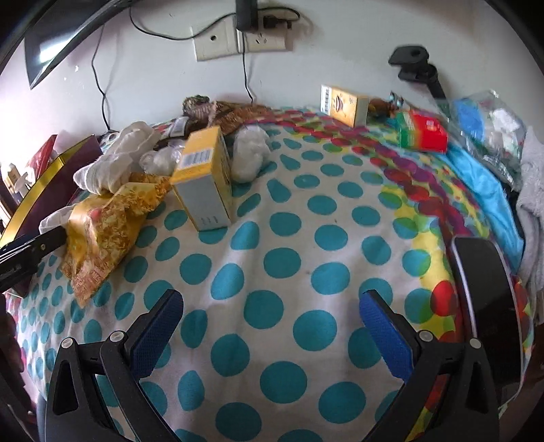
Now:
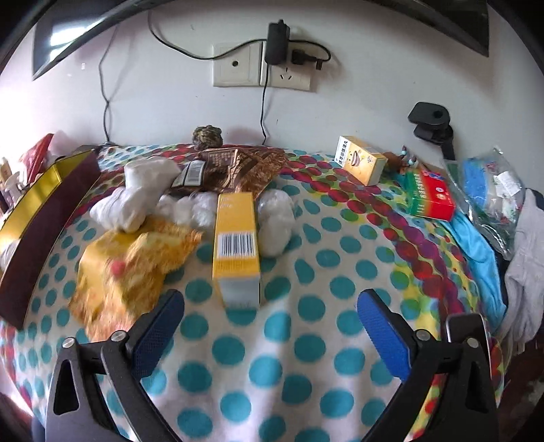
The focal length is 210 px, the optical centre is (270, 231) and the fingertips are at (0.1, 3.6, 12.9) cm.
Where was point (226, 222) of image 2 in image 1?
[193, 147]
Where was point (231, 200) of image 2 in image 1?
[201, 134]
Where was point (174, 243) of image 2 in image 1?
[150, 188]
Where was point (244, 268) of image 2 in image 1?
[199, 171]
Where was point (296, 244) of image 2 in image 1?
[271, 169]
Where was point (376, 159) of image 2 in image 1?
[357, 99]
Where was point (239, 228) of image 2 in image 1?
[201, 147]
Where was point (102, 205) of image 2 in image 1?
[87, 168]
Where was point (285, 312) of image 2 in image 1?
[251, 221]
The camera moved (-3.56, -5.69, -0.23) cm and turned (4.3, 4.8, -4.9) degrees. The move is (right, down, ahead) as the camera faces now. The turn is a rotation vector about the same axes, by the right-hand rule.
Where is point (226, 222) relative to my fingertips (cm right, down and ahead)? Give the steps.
Same point in image 1: (193, 147)
Lens distortion: too large to triangulate
Depth ≈ 15.4 cm
Right of the camera = (x − centre x) × depth / focal length = (226 − 270) × 15.4 / 210 = -3.2 cm
Down from the camera = (y − centre y) × depth / focal length = (222 − 231) × 15.4 / 210 = -0.7 cm
Offset = (right, down, depth) − fingertips = (-3.2, -0.7, 15.4) − (0.1, 3.6, 12.9) = (-3.3, -4.3, 2.5) cm
Would closing now pinch that exact spot? no
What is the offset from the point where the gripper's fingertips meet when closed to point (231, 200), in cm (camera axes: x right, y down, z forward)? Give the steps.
Same point in image 1: (201, 134)
Lens distortion: too large to triangulate
Depth ≈ 17.3 cm
Right of the camera = (x − centre x) × depth / focal length = (231 − 270) × 17.3 / 210 = -3.2 cm
Down from the camera = (y − centre y) × depth / focal length = (200 − 231) × 17.3 / 210 = -2.6 cm
Offset = (right, down, depth) − fingertips = (-3.2, -2.6, 17.3) − (0.1, 3.6, 12.9) = (-3.3, -6.2, 4.4) cm
Would closing now pinch that exact spot? no
